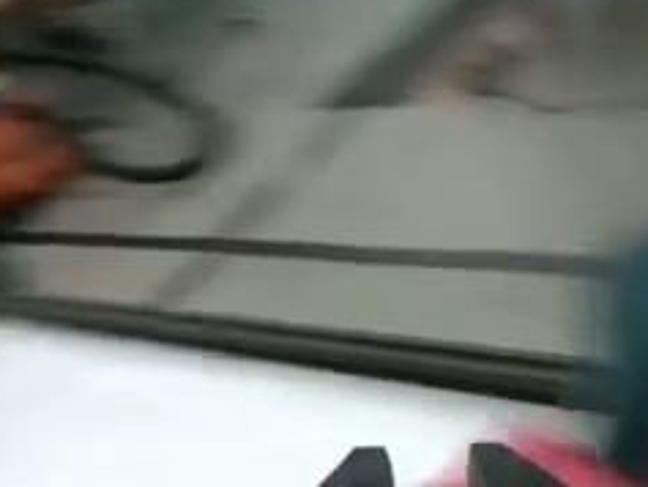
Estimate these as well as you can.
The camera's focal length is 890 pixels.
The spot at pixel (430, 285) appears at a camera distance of 201 cm.
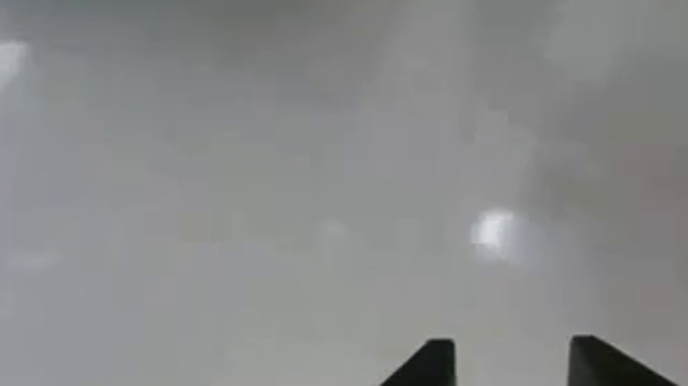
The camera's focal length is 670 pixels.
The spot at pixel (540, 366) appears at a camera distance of 22 cm.
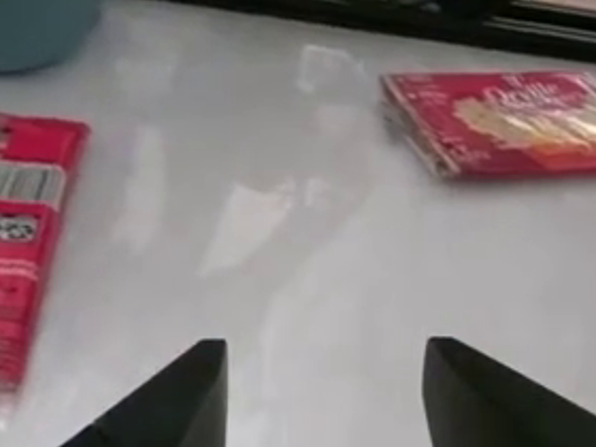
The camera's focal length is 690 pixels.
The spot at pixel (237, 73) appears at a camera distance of 43 cm.
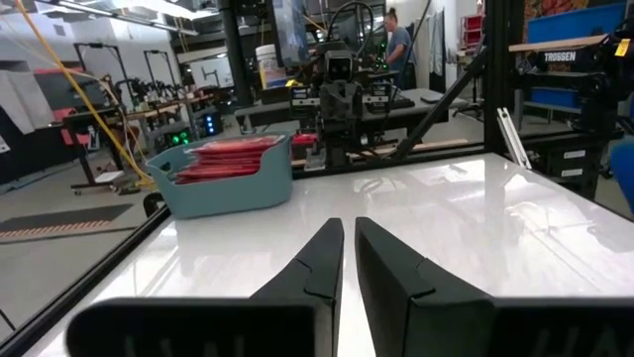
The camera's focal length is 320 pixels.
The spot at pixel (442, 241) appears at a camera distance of 43 cm.
